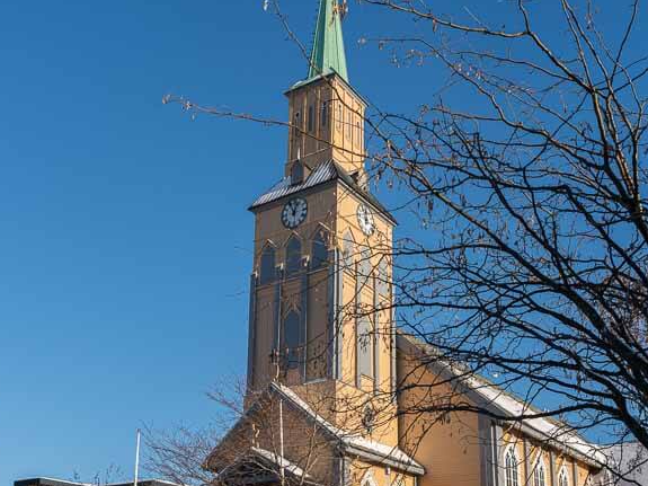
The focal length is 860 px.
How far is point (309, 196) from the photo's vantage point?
130ft

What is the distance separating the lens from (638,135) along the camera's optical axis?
7196mm

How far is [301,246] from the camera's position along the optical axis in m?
38.8

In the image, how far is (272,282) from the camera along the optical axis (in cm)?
3949

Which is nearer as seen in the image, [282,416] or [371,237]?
[371,237]

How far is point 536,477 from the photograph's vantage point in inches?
1544

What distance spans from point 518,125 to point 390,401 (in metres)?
3.00

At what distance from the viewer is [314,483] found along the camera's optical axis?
29224 mm

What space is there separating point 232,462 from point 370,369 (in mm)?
9066

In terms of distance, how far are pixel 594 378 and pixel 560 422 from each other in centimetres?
304

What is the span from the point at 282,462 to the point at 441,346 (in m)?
20.8

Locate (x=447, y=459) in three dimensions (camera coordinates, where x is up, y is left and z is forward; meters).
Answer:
(-8.83, -5.06, 34.46)

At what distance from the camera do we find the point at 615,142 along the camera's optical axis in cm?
668

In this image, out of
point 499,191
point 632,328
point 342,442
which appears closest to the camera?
point 499,191

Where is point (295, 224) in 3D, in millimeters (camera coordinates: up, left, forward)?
(814, 1288, 39644)

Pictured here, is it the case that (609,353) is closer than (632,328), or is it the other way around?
(609,353)

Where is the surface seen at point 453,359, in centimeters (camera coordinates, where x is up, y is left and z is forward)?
(-104, -116, 763)

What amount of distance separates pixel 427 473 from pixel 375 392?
28468 millimetres

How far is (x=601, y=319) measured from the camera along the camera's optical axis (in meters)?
6.55

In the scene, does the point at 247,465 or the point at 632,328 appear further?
the point at 247,465

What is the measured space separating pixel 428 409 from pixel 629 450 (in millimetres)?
48822

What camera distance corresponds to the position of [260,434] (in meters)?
32.8

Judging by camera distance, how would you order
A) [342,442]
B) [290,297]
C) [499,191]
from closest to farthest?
[499,191], [342,442], [290,297]
